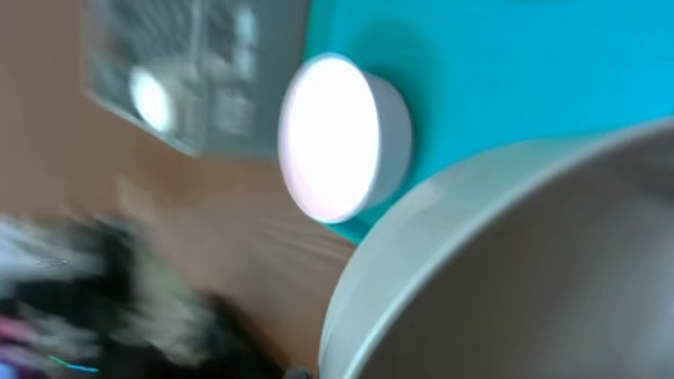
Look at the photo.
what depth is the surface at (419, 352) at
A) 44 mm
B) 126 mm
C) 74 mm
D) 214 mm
B) 126 mm
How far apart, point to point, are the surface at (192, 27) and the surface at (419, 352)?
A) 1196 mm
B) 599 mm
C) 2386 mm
B) 599 mm
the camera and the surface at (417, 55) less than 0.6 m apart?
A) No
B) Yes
B) Yes
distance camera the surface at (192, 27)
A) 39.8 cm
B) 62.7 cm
B) 62.7 cm
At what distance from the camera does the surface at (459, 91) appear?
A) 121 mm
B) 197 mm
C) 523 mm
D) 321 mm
D) 321 mm
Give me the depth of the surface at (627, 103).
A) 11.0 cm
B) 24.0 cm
B) 24.0 cm
